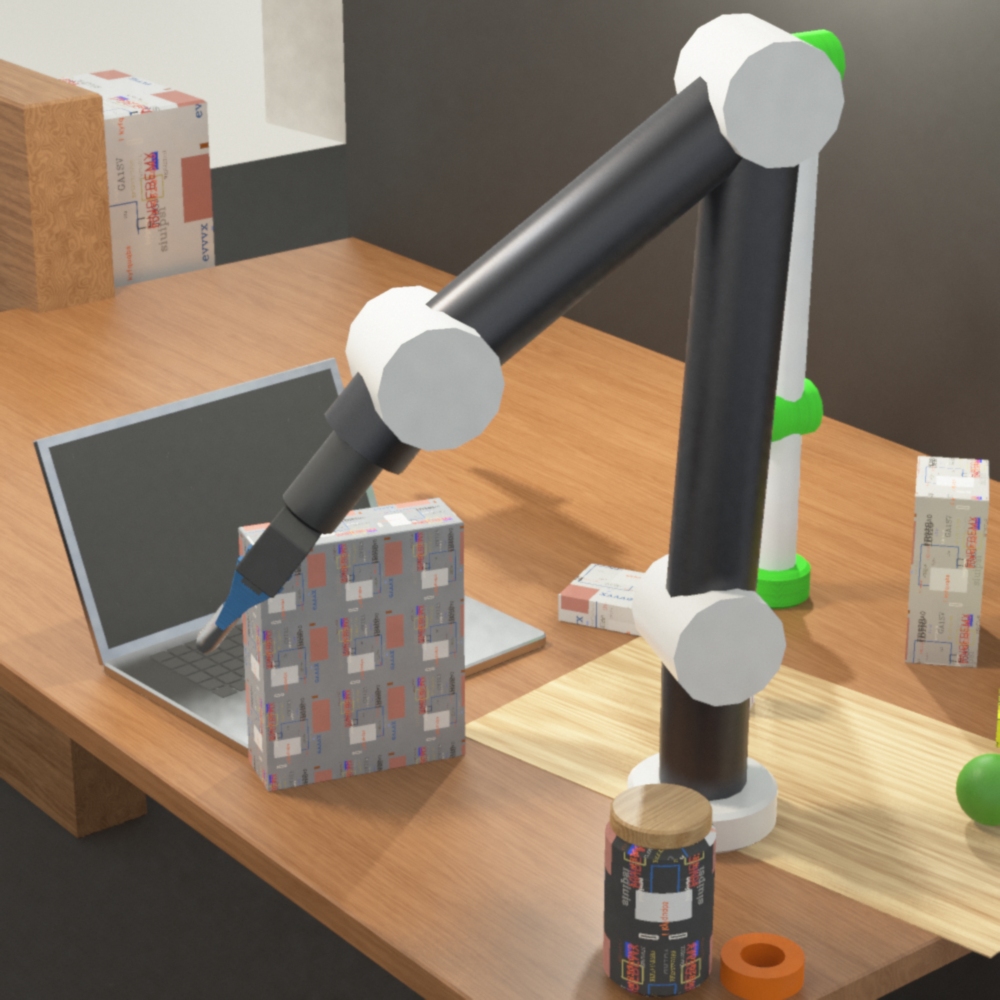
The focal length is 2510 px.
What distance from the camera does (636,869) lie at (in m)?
1.724

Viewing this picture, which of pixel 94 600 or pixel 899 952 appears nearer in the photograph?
pixel 899 952

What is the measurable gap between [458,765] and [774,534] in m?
0.440

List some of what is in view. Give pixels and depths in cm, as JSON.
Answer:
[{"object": "box", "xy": [947, 561], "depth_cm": 221.9}]

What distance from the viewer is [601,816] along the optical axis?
2004 mm

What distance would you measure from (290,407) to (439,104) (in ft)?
3.318

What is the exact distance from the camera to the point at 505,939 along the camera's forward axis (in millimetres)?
1835

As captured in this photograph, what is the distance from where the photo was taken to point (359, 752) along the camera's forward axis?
206.0 centimetres

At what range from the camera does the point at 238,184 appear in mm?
6773

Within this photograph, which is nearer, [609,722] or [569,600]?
[609,722]

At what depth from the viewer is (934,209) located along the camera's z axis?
2651mm

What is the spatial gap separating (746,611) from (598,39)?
1.304m

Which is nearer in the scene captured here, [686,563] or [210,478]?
[686,563]

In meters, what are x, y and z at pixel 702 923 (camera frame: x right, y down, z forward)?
(0.141, 0.295, 1.750)

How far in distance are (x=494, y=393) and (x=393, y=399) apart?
0.236 ft

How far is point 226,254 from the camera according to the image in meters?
6.161

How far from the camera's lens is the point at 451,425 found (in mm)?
1738

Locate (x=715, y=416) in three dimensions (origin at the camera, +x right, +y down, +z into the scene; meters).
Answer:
(0.158, -0.061, 1.838)
